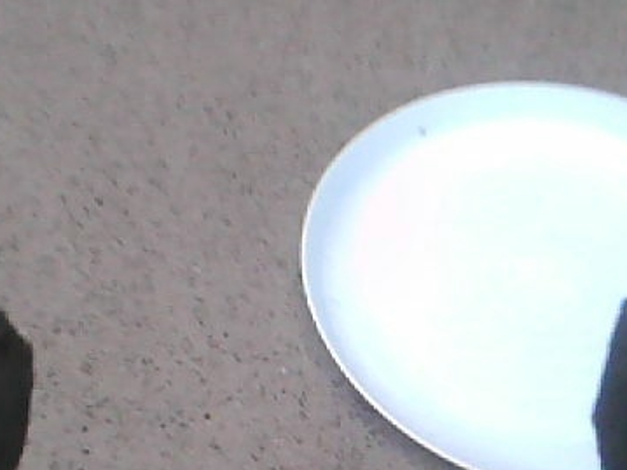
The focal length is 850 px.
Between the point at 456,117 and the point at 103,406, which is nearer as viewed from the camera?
the point at 103,406

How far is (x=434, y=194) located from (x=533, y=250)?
0.047m

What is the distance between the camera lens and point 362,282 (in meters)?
0.329

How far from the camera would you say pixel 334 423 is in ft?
0.968

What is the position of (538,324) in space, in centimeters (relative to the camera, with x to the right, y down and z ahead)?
(8.3, 3.2, 31.7)

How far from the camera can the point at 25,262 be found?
1.113 ft

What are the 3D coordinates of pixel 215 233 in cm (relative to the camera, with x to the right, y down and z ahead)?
(-4.0, -0.1, 34.8)

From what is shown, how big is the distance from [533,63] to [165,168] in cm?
18.2

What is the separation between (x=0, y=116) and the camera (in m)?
0.392

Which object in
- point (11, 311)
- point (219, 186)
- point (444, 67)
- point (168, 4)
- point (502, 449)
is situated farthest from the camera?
point (168, 4)

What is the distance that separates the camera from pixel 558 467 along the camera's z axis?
28.3 centimetres

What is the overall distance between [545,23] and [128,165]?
8.63 inches

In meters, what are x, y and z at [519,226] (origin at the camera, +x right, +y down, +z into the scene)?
(0.083, -0.004, 0.346)

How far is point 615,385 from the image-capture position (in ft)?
0.334

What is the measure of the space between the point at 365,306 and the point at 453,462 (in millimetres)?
65

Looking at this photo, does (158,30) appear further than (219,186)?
Yes

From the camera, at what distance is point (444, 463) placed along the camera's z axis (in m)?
0.286

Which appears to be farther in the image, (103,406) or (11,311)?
(11,311)

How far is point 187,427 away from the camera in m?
0.296

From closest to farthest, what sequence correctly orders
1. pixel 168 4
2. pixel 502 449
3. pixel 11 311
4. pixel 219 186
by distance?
pixel 502 449, pixel 11 311, pixel 219 186, pixel 168 4

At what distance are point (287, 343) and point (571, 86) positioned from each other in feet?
0.618

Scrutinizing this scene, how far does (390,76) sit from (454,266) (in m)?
0.115

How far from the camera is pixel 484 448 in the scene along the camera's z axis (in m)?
0.286
